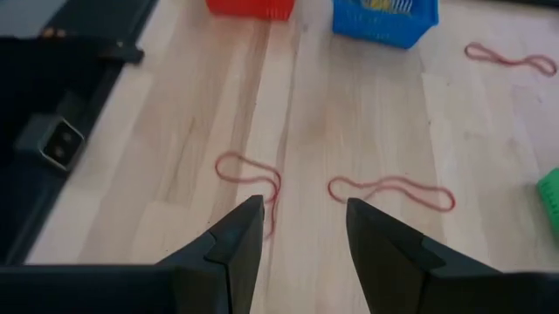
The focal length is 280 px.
(1) For this photo, is the spot at pixel (239, 123) or the spot at pixel (458, 21) closer to the camera?
Solution: spot at pixel (239, 123)
(2) For this photo, is the spot at pixel (68, 190) or the spot at pixel (252, 249) closer to the camera?
Solution: spot at pixel (252, 249)
(3) For this photo, is the spot at pixel (528, 93) or the spot at pixel (431, 300) closer to the camera?
Solution: spot at pixel (431, 300)
(4) From where this photo was taken, how far away is the spot at pixel (205, 112), in centimetres? Digits only.
Solution: 36.0
